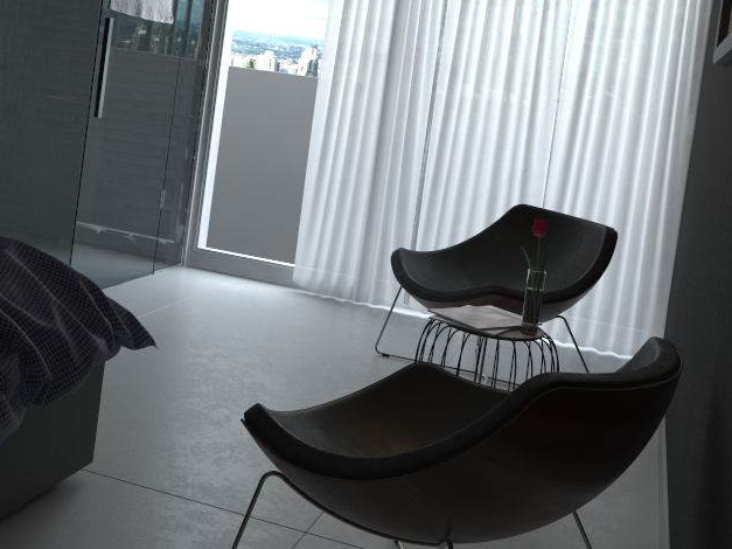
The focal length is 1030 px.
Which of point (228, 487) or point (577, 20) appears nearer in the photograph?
point (228, 487)

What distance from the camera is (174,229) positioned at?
5.51 m

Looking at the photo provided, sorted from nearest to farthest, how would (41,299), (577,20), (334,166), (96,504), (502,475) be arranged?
(502,475) → (41,299) → (96,504) → (577,20) → (334,166)

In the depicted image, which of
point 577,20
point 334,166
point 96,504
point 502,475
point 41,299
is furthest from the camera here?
point 334,166

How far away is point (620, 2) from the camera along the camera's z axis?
15.7 feet

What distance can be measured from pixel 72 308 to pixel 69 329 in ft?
0.32

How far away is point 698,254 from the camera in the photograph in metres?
3.21

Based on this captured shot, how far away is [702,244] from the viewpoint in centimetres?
310

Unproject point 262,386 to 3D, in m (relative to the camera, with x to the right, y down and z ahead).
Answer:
(-0.38, 0.40, 3.82)

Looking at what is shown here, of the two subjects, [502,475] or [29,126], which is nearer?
[502,475]

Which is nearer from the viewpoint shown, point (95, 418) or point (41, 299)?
point (41, 299)

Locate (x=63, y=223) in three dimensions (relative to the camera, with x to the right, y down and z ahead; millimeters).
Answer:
(-1334, -219, 4504)

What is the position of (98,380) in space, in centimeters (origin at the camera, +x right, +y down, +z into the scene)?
(-71, 28, 277)

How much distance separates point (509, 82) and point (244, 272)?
1.75m

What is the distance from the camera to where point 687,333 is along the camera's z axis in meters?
3.24

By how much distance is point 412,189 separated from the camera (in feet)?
17.2

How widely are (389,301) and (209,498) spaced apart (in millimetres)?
2617

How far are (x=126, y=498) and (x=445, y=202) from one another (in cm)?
280

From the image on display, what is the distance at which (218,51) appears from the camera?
547 centimetres

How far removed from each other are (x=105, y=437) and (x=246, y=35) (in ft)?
9.67

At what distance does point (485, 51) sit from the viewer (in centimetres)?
500

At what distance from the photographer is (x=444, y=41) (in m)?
5.06

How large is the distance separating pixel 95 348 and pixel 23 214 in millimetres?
2407
